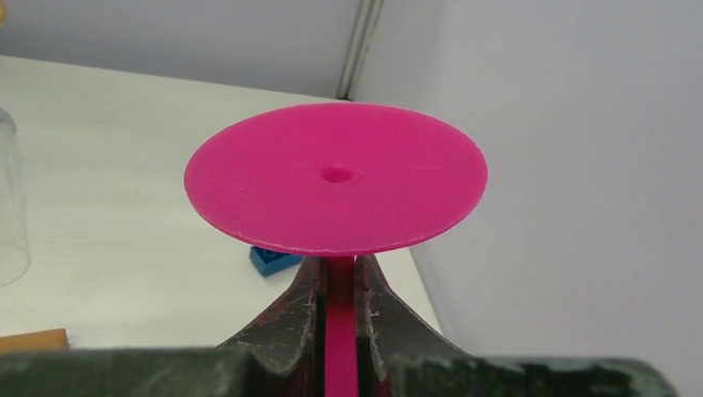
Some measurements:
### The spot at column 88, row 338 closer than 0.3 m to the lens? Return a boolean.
false

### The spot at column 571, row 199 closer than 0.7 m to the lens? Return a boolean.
true

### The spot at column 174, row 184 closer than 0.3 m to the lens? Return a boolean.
false

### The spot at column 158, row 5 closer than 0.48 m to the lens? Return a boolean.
false

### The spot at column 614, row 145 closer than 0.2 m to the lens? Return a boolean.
false

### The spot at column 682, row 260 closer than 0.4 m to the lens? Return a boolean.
true

